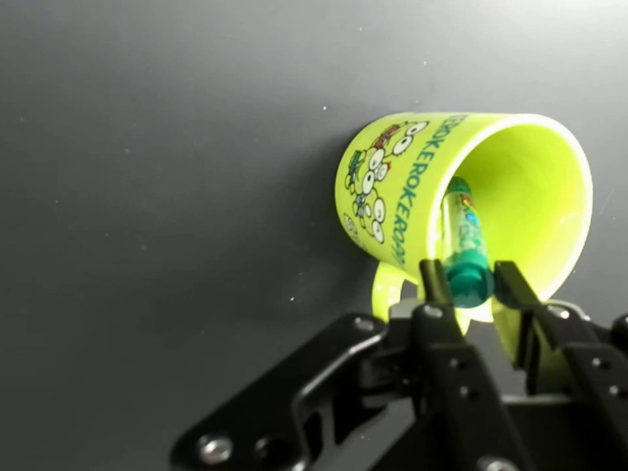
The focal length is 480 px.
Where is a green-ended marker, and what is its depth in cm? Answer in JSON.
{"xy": [468, 272], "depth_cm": 15.8}
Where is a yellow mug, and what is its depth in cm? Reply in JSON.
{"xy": [514, 152], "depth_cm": 21.3}
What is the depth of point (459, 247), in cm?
16.7
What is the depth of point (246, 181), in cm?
22.8
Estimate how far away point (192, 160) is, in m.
0.215
